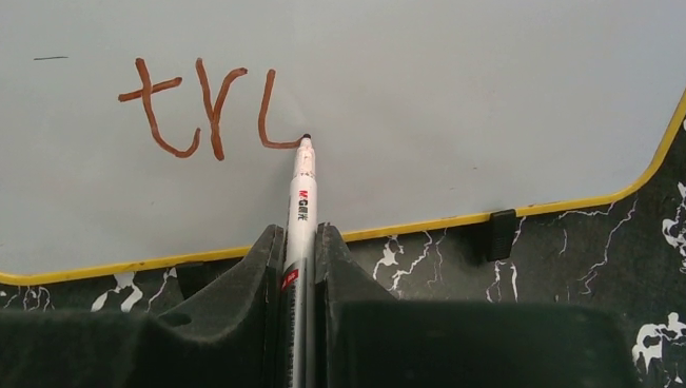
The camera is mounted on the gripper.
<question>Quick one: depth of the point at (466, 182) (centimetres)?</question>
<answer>That's 23.9 cm.</answer>
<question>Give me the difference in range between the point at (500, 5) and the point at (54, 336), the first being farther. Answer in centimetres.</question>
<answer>The point at (500, 5) is 15.5 cm farther back.</answer>
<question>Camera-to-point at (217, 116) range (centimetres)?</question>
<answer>18.5 cm or so.</answer>
